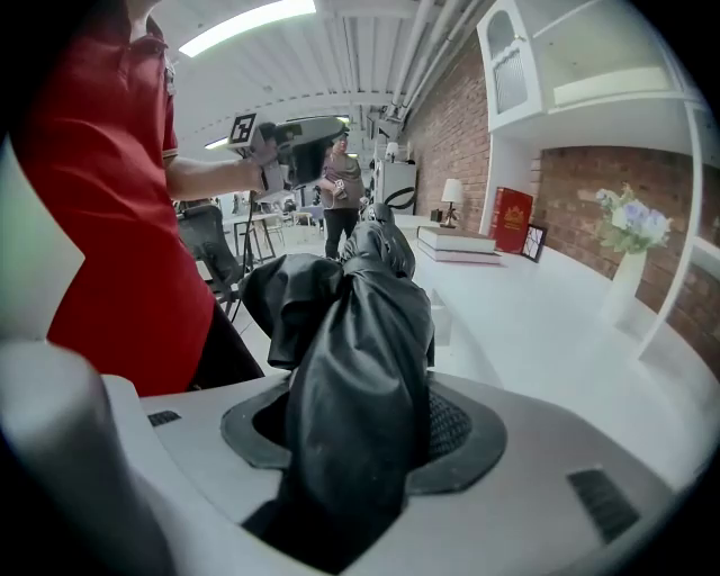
Q: Which is at a greater distance from the camera, point [461, 263] or point [315, 369]?
A: point [461, 263]
Q: What is the distance between the camera and point [396, 156] (centimetres)? Just the number.
A: 242.5
Q: Work out how far point [275, 195] is from the camera's viewpoint. Measure in centimetres. Just the number.
A: 25.6
Q: How far from the camera would you say point [389, 170] is (centimetres)? Just the number.
A: 232.8
Q: I want to know how far point [395, 335] is from the camera. Measure in centimetres. Just the number.
A: 8.5
Q: Compute the depth of point [311, 414] in camera coordinates. Measure in centimetres. Just the number.
A: 6.1
Q: Estimate the distance that separates point [389, 170] and point [461, 263]. Measure in centimetres. Just the number.
A: 254.0
